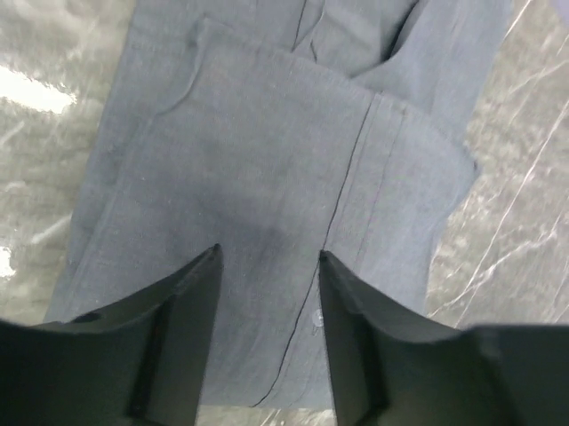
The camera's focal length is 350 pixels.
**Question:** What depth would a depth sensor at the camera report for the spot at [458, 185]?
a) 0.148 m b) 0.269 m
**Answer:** b

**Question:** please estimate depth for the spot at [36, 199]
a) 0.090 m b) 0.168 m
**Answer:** b

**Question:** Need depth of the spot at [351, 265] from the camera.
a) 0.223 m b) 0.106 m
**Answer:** a

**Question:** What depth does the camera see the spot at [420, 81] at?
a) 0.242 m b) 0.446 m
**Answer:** a

